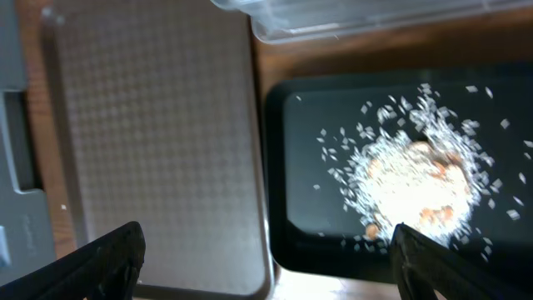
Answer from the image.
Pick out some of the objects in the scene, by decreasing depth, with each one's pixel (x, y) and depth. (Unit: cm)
- gray baking tray: [154, 107]; 33.6 cm
- black tray: [311, 231]; 29.5 cm
- shredded white food pile: [433, 187]; 24.1 cm

